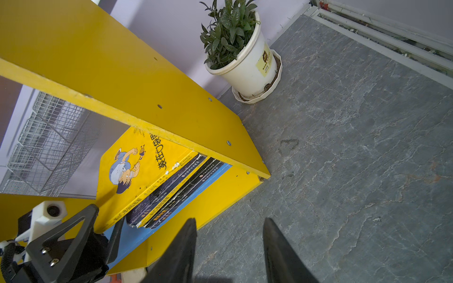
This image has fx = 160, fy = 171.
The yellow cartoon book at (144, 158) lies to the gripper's left.
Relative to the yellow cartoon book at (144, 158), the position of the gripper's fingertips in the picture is lower.
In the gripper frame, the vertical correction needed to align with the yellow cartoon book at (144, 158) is 7 cm down.
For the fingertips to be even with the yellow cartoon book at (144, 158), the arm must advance 17 cm.
